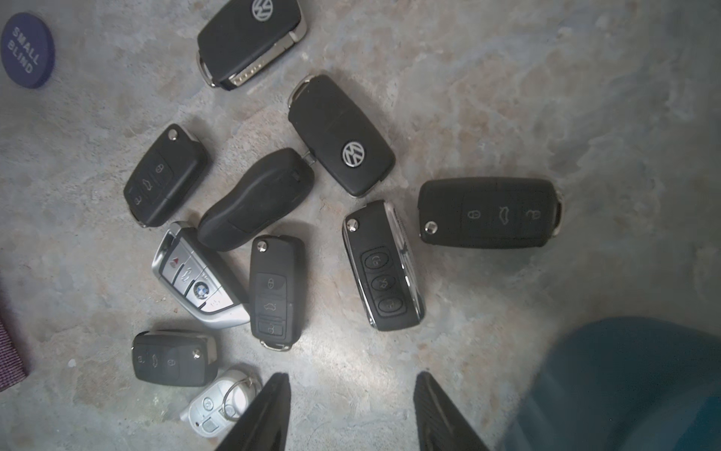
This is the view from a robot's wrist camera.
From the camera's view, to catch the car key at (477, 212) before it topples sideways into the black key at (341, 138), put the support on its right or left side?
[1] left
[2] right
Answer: [1]
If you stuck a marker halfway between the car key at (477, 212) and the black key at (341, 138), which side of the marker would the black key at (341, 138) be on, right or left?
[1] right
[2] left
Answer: [2]
